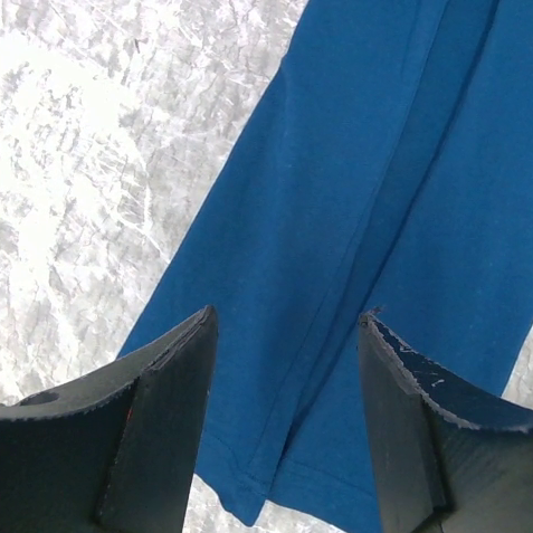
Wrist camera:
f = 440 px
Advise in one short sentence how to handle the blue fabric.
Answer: Take hold of a raised fold or edge and lift slowly, as the fabric is soft and will sag.
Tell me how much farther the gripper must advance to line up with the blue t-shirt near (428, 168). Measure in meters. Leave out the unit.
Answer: 0.142
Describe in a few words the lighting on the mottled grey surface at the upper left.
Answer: Bright, with some glare
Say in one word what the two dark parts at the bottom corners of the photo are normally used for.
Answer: Gripping
